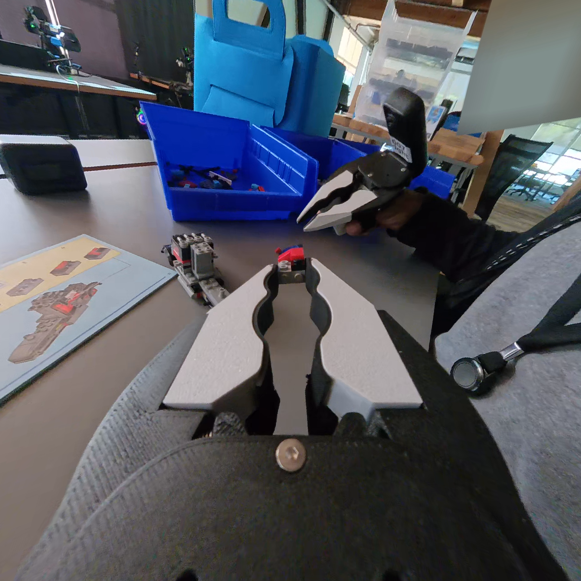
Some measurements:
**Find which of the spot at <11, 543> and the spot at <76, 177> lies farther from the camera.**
The spot at <76, 177>

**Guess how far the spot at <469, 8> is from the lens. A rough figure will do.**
193 in

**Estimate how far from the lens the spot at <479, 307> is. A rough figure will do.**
9 in

